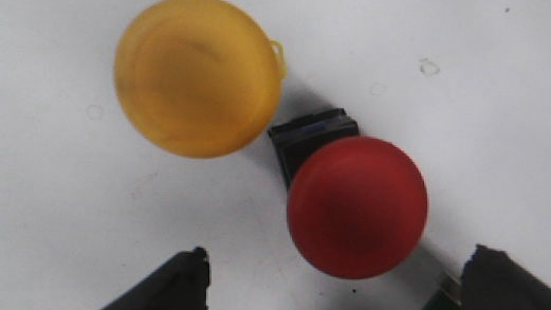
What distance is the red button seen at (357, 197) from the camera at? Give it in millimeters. The red button seen at (357, 197) sits about 135 mm away.
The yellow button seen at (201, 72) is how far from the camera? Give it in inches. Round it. Roughly 5 in.
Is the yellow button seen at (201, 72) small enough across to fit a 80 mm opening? Yes.
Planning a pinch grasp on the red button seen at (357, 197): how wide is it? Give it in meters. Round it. Just about 0.04 m.
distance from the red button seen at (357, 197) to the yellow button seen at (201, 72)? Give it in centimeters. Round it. Roughly 5 cm in a straight line.
